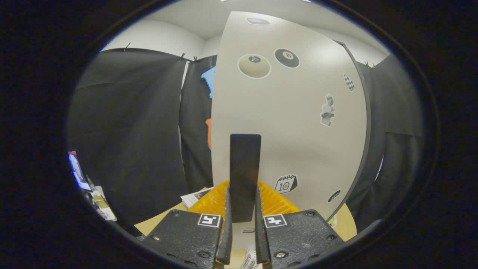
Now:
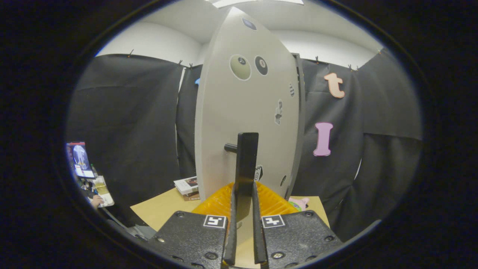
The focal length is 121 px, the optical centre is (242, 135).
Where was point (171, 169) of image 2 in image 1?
[176, 179]
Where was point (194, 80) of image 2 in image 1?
[200, 75]
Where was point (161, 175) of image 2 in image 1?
[165, 185]
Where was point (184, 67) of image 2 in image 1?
[188, 61]
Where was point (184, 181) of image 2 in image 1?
[194, 196]
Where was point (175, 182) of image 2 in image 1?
[183, 198]
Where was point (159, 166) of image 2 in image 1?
[162, 175]
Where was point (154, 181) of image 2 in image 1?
[157, 192]
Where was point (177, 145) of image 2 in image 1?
[182, 151]
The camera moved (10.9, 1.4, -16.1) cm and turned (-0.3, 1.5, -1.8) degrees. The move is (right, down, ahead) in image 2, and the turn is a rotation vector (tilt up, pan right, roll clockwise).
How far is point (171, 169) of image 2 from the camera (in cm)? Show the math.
Same point in image 1: (176, 179)
Lens distortion: too large to triangulate
Estimated depth ≈ 101.4 cm
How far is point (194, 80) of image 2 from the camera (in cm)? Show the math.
Same point in image 1: (200, 75)
Lens distortion: too large to triangulate
Estimated depth ≈ 106.4 cm
